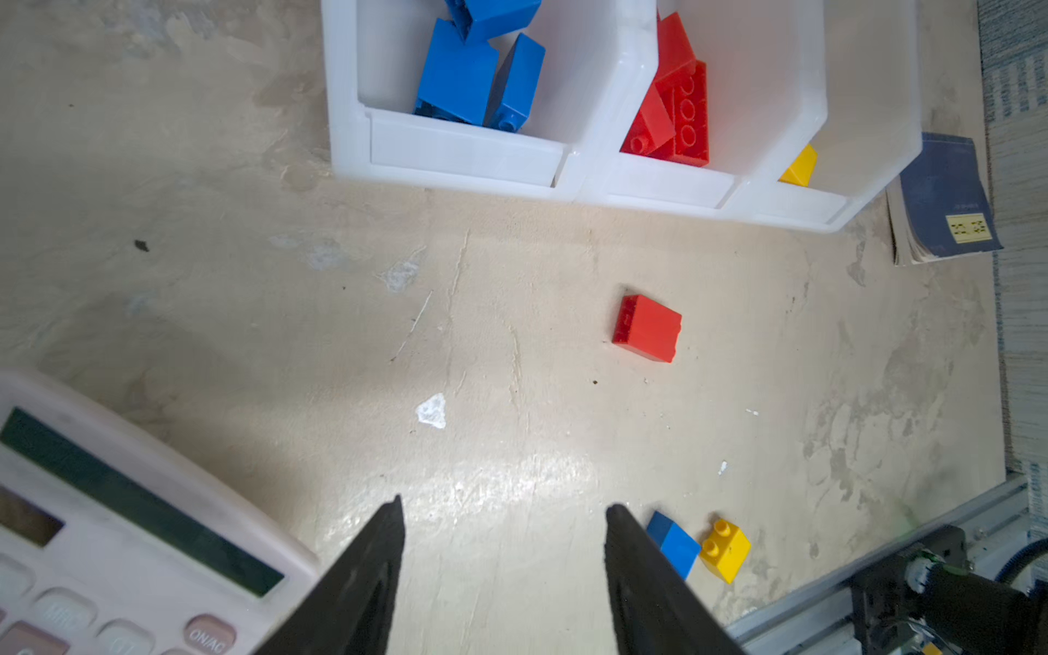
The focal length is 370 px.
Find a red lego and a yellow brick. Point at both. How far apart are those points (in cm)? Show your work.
Red lego: pixel (649, 323), depth ≈ 23.7 cm
Yellow brick: pixel (726, 549), depth ≈ 25.5 cm
Gap in the image plane ≈ 15.9 cm
Depth gap = 25.5 - 23.7 = 1.8 cm
Distance = √(gap in the image plane² + depth gap²) = √(15.9² + 1.8²) = 16.0 cm
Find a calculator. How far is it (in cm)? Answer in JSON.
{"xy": [143, 563], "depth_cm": 13.2}
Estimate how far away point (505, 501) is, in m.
0.213
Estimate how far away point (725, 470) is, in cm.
27.9
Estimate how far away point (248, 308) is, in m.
0.169
